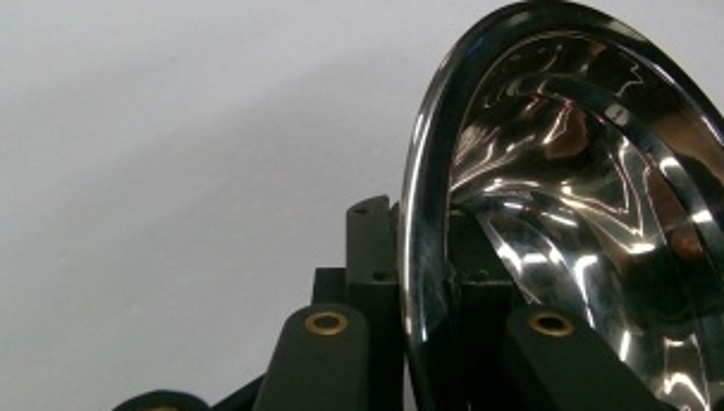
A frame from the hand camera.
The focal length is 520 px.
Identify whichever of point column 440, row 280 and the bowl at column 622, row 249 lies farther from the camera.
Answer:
bowl at column 622, row 249
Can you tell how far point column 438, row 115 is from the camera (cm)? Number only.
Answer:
9.1
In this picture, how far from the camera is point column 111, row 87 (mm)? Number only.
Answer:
180
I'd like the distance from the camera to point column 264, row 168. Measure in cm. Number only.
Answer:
18.2
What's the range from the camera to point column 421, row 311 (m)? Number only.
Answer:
0.078
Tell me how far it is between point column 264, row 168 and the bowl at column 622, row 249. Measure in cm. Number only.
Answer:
12.3
